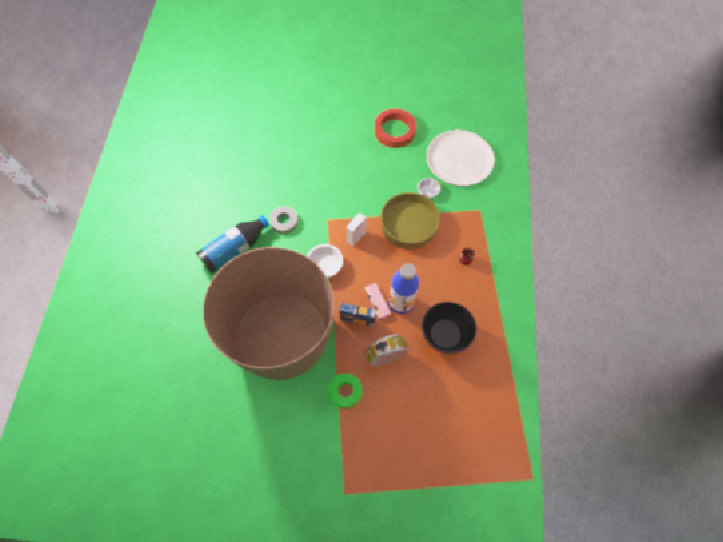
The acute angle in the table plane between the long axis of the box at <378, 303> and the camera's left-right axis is 67°.
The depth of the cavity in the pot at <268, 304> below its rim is 0.170 m.
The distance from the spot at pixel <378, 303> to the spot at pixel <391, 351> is 0.150 m.
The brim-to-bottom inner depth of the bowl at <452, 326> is 0.045 m.
